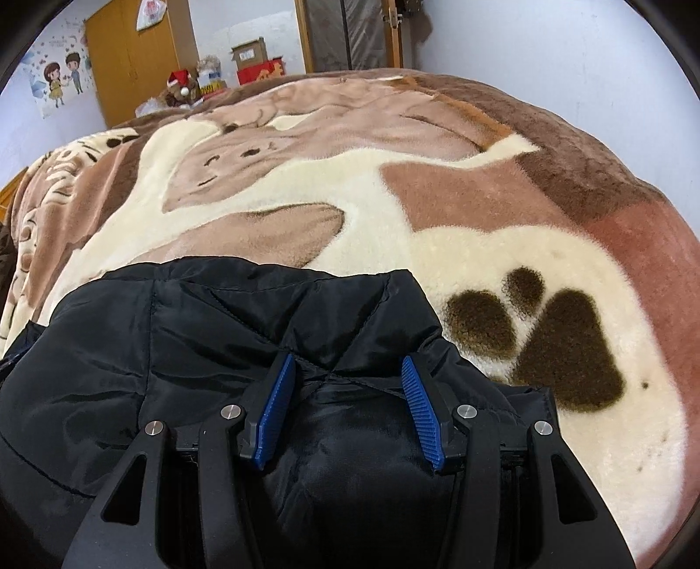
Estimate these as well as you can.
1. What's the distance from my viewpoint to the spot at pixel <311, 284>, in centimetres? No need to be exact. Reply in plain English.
From where the picture was taken, the spot at pixel <311, 284> is about 14cm away.
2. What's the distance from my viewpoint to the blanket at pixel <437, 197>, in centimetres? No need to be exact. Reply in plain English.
From where the picture was taken, the blanket at pixel <437, 197> is about 21cm away.
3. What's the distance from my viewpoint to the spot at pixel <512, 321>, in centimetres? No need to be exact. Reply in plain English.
From where the picture was taken, the spot at pixel <512, 321> is about 13cm away.
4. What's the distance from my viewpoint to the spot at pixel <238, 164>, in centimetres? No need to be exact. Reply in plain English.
From where the picture was taken, the spot at pixel <238, 164> is about 33cm away.
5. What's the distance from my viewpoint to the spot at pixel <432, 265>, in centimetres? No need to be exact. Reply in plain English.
From where the picture was taken, the spot at pixel <432, 265> is about 16cm away.
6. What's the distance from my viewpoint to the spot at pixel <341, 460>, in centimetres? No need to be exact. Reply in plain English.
From where the picture was taken, the spot at pixel <341, 460> is about 9cm away.
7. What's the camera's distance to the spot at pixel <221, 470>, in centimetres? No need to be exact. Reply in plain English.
The camera sees the spot at pixel <221, 470> at a depth of 5cm.
